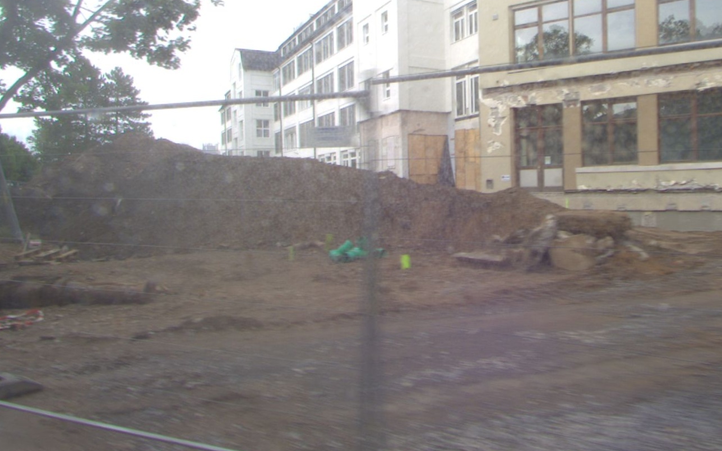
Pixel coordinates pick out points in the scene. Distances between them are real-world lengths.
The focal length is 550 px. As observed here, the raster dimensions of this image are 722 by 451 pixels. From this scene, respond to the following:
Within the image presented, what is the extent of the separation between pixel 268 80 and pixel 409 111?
45739mm

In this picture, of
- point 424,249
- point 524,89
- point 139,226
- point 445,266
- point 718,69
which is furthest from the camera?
point 524,89

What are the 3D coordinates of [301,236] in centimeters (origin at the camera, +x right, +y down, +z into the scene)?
(-141, 26, 1377)

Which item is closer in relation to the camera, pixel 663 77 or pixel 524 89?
pixel 663 77

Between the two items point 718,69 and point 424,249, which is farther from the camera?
point 718,69

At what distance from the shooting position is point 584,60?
194cm

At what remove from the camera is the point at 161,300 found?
8046mm

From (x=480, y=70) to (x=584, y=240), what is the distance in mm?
7064

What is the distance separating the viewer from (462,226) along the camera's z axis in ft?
42.0

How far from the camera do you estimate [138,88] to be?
236 ft

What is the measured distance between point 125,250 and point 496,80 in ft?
52.8

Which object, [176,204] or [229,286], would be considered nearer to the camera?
[229,286]

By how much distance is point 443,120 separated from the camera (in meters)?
36.2

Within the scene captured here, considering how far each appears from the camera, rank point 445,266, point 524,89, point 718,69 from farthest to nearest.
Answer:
1. point 524,89
2. point 718,69
3. point 445,266

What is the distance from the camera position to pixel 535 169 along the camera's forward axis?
22672 millimetres

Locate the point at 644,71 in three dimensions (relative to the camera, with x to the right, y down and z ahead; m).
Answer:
(10.71, -5.57, 19.44)

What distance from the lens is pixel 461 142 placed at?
1377 inches

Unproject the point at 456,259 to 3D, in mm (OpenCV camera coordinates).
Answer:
(1850, 626, 10487)

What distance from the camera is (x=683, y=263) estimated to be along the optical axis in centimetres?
986

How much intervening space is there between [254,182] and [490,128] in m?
12.3

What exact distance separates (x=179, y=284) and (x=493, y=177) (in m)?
17.0

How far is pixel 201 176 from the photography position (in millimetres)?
15855

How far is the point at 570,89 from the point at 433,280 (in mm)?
15890
